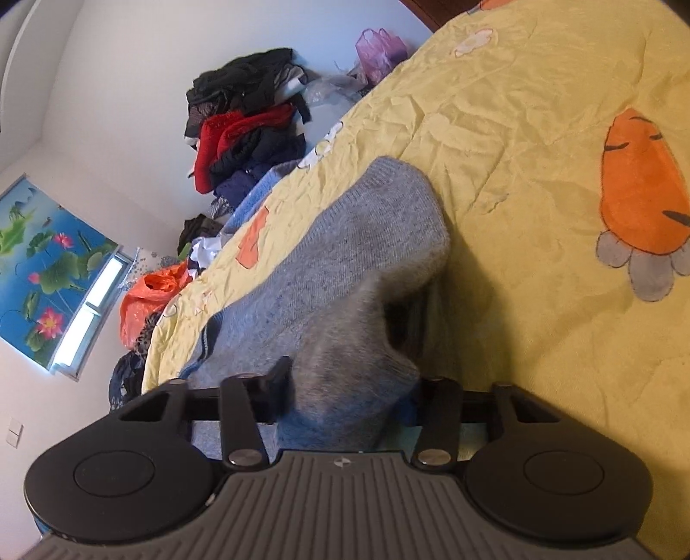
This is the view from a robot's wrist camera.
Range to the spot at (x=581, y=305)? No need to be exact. It's 9 centimetres away.
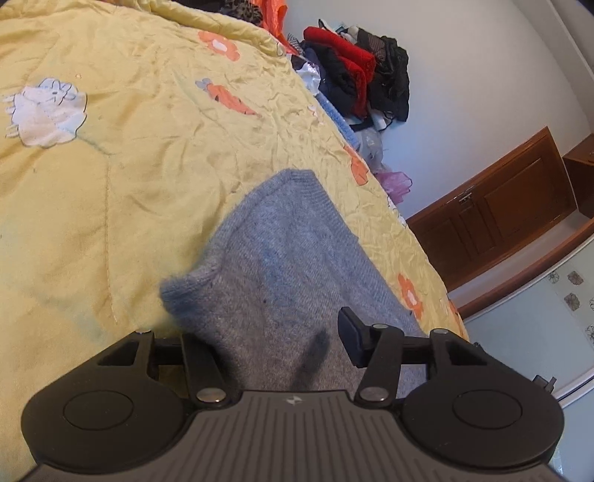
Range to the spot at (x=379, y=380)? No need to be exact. It's 7 centimetres away.
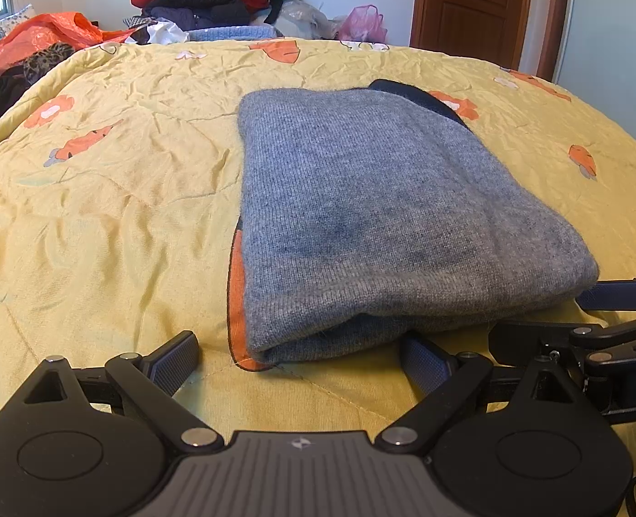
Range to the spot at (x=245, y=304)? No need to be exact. It's 14 centimetres away.
